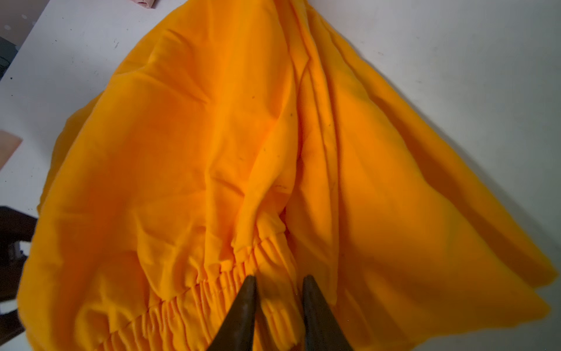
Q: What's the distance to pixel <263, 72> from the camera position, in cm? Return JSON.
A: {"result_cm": 11.9}
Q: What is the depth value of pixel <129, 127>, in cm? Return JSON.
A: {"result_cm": 12.7}
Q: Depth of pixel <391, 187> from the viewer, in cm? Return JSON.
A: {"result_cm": 10.9}
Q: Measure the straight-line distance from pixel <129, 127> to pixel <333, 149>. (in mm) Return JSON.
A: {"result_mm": 130}
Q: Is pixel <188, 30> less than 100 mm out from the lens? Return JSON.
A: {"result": false}
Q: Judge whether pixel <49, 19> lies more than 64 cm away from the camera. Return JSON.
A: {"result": false}
